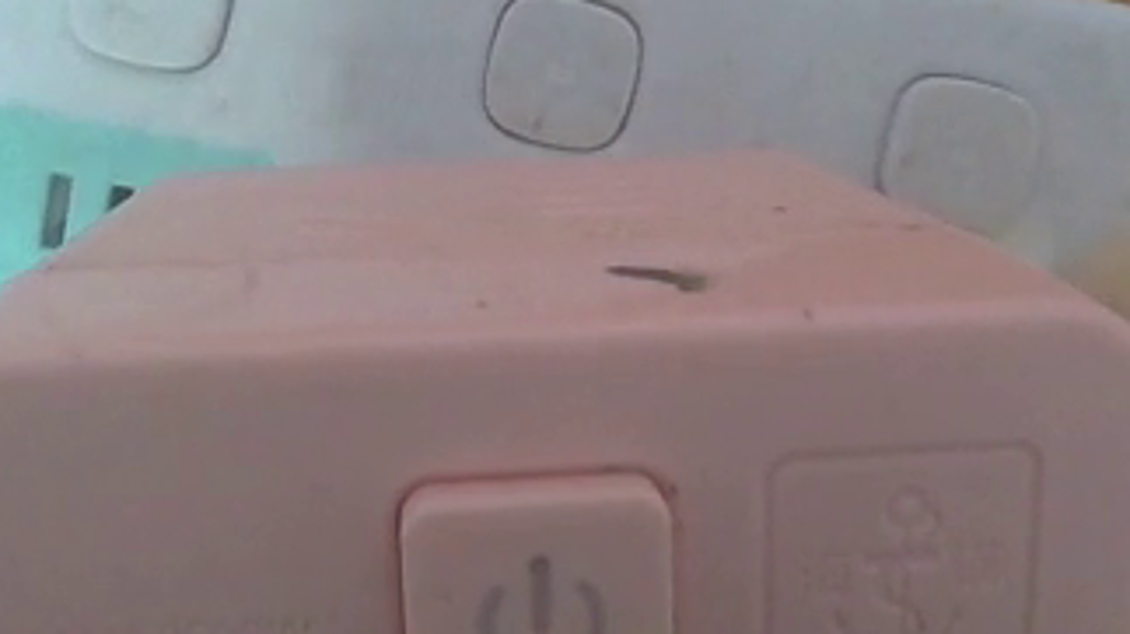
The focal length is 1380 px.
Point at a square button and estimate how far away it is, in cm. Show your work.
Location: (537, 579)
Edge pixels: (407, 618), (669, 604)
Apparent span = sqrt((669 - 407)**2 + (618 - 604)**2) = 262 px
True span ~ 1.2 cm
Distance = focal length * true span / apparent span = 1380 * 1.2 / 262 = 6.3 cm
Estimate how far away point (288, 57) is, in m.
0.139
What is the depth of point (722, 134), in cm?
14.2
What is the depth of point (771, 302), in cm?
6.5
